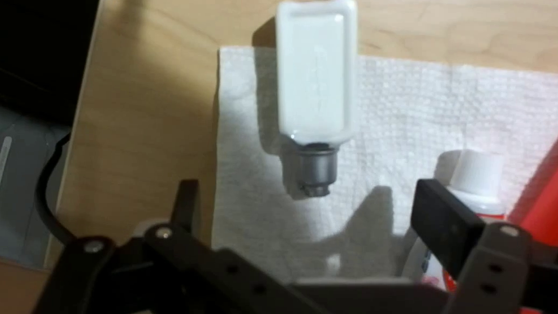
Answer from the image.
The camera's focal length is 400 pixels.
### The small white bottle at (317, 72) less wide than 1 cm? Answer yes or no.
No.

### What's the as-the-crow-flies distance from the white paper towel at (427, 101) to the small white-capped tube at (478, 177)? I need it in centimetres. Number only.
3.8

